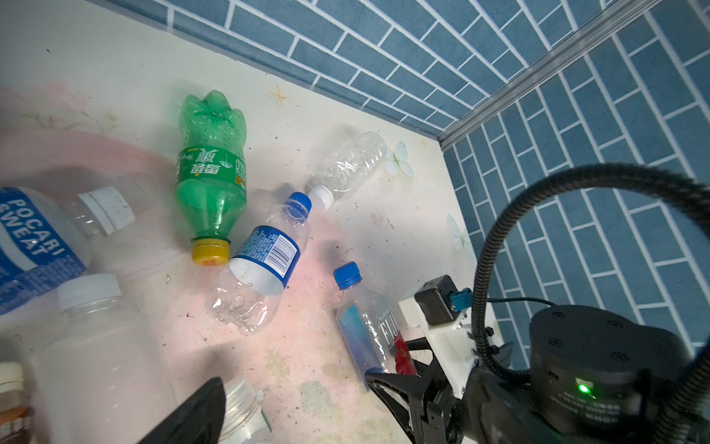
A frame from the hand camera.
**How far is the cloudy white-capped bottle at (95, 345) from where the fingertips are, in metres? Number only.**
0.166

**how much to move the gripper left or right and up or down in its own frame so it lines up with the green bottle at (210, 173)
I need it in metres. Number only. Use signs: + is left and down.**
[+0.117, -0.040]

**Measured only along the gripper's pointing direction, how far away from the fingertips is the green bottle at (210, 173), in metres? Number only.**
0.164

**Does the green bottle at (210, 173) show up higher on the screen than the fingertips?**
yes

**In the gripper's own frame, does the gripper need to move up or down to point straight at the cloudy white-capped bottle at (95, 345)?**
down

